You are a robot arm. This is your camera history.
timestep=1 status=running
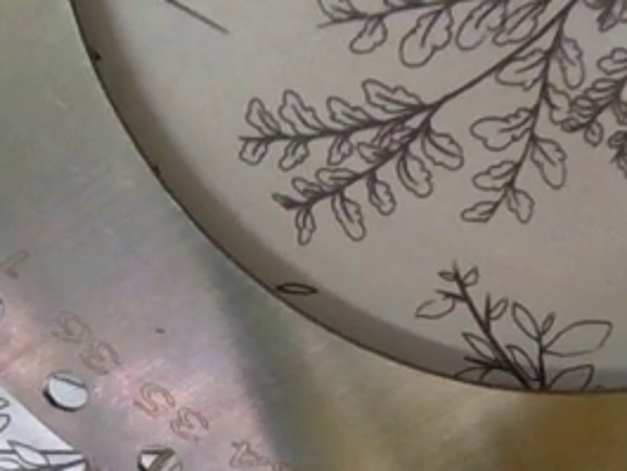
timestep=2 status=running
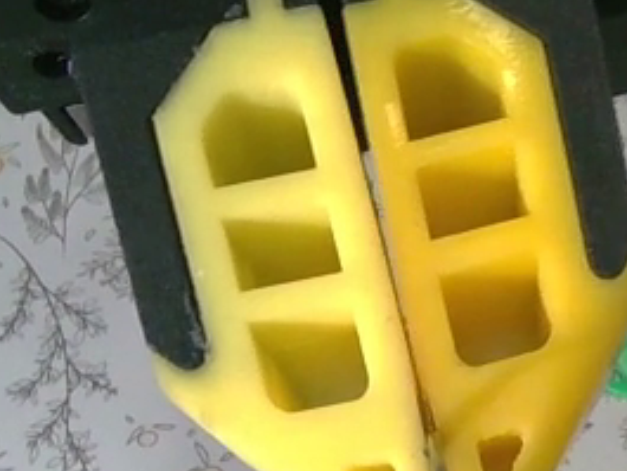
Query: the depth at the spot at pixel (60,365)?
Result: 13.0 inches
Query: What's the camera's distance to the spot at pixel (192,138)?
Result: 3.9 inches
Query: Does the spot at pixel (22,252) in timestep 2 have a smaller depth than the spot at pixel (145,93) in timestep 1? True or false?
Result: False
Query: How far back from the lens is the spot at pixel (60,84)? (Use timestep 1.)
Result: 3.5 inches
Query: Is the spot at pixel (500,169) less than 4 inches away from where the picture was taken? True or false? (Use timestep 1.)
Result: True
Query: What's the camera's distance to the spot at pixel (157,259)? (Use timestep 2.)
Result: 3.9 inches
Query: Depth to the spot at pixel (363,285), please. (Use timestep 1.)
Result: 3.5 inches
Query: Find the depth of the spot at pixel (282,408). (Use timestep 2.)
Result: 3.8 inches
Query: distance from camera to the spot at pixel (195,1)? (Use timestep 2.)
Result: 4.0 inches
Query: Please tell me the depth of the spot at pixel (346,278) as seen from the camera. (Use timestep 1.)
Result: 3.5 inches
